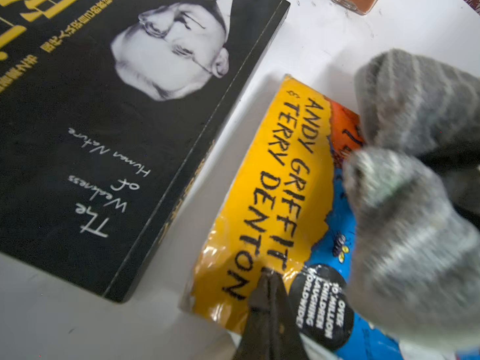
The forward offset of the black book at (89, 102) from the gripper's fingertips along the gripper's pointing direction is 1.7 in.
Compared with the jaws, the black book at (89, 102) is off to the left.
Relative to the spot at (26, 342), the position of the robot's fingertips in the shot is higher.
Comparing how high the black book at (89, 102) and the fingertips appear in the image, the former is higher.
